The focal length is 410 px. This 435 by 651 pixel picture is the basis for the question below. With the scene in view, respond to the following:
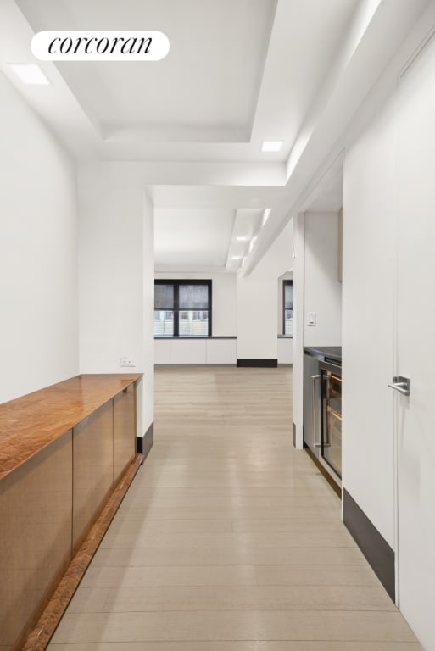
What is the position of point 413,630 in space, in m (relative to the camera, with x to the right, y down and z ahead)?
(0.76, 1.19, 1.61)

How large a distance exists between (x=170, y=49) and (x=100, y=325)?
2.12 metres

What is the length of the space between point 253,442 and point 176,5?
3.64 metres

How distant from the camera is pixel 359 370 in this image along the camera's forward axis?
227 centimetres

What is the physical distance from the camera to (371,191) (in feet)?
6.85

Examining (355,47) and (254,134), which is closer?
(355,47)

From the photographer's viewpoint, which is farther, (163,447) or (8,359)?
(163,447)

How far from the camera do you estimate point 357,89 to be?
2.10 metres

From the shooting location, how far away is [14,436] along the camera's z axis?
1.62m

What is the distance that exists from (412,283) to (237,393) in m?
5.66

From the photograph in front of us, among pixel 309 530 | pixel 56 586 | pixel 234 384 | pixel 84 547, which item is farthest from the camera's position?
pixel 234 384

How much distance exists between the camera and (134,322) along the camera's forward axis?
140 inches

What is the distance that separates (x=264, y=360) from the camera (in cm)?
1092

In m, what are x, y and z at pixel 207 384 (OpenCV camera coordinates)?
(-0.20, 1.15, 8.09)

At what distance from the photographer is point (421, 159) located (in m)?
1.57

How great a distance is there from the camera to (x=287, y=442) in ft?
14.0

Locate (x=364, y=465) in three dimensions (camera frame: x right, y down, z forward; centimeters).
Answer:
(77, 74, 218)

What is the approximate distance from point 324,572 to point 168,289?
1002 centimetres

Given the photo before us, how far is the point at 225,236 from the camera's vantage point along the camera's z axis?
7.47 meters

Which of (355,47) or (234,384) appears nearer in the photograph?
(355,47)

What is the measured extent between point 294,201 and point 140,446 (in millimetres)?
2718

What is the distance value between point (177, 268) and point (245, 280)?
1.89 m

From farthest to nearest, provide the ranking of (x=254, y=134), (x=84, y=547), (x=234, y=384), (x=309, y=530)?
(x=234, y=384) > (x=254, y=134) > (x=309, y=530) > (x=84, y=547)
